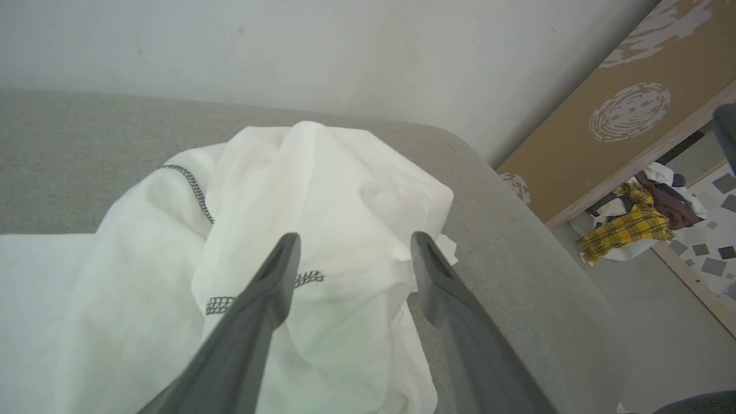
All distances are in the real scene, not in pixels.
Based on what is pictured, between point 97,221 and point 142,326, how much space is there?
0.08 metres

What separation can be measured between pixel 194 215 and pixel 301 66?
13.80 inches

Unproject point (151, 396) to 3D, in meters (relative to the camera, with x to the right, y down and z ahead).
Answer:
(-0.105, 0.096, 0.134)

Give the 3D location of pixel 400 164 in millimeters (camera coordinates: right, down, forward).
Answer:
(29, -30, 231)

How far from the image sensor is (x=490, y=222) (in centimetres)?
38.4

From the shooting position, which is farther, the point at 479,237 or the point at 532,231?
the point at 532,231

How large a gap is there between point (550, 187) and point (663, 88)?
0.36m

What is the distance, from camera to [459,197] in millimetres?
391

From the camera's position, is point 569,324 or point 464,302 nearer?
point 464,302

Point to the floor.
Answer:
[661,322]

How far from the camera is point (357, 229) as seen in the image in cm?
14.2

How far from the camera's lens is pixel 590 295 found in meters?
0.37

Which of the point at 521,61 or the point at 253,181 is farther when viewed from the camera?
the point at 521,61

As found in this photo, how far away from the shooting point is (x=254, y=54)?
1.357ft

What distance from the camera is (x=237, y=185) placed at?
0.625 ft

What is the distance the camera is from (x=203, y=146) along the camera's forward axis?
0.841 ft

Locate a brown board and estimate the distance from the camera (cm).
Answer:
(632, 115), 69.4 cm

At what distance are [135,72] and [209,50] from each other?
0.10m

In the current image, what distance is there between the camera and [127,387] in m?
0.13
